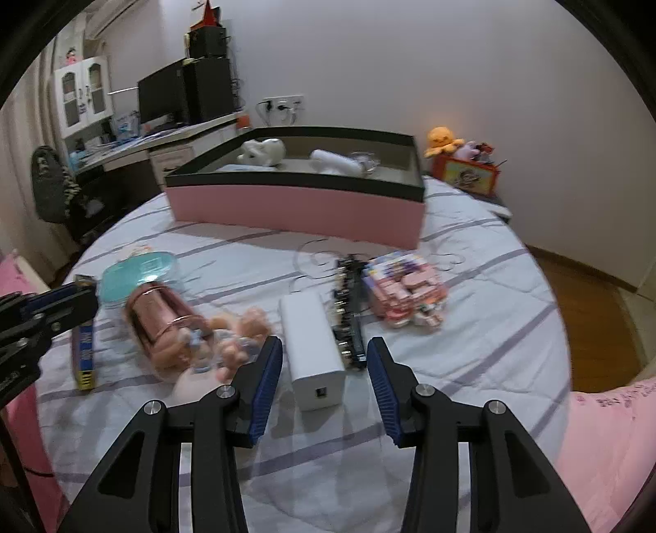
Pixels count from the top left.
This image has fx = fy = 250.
<question>Is it the case that the spot at [301, 468] lies farther from the camera than the spot at [208, 401]?
1) No
2) Yes</question>
<answer>2</answer>
<question>Answer this for the image: the spot at [435, 181] closer to the camera than the spot at [384, 407]?
1) Yes
2) No</question>
<answer>2</answer>
<question>Need the farther of the spot at [215, 80] and the spot at [330, 242] from the camera.
1) the spot at [215, 80]
2) the spot at [330, 242]</question>
<answer>1</answer>
<question>Please verify whether the lens is less than 300 millimetres from the spot at [378, 345].
1) Yes
2) No</question>
<answer>1</answer>
<question>What is the distance between the spot at [378, 345] and the spot at [384, 407], measured point to point?
1) 197 millimetres
2) 56 millimetres
3) 105 millimetres
4) 30 millimetres</question>
<answer>4</answer>
